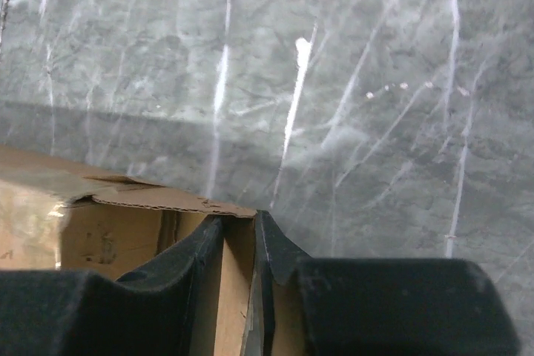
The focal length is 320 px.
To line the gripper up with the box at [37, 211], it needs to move 7.7cm left.
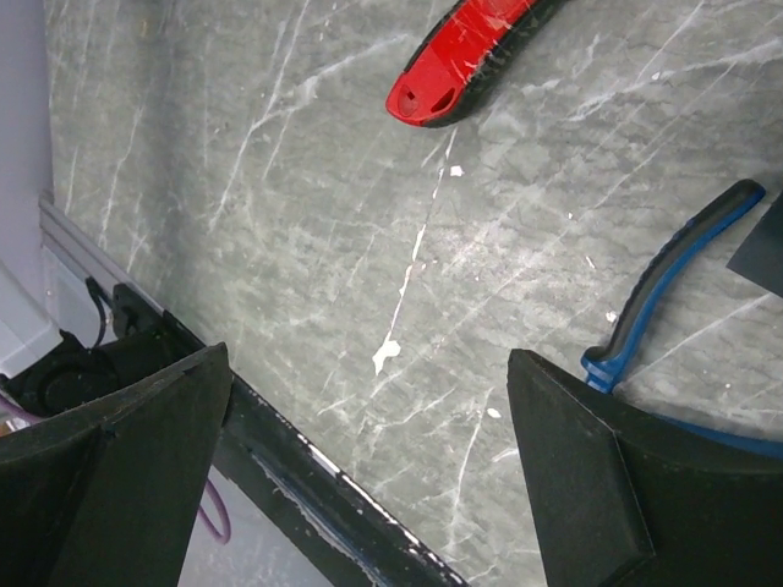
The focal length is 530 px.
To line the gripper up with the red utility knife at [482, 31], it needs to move 4.7cm right.
